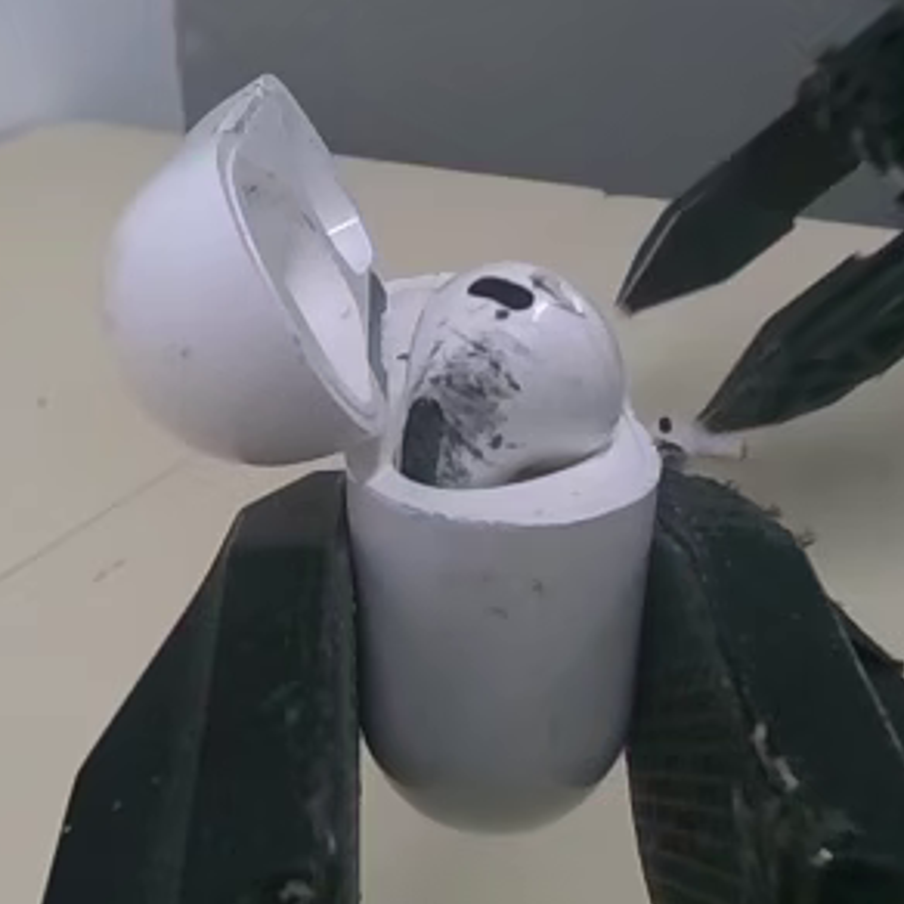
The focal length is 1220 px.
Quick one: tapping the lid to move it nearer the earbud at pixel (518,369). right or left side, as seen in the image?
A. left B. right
A
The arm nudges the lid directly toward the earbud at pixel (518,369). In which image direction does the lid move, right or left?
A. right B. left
A
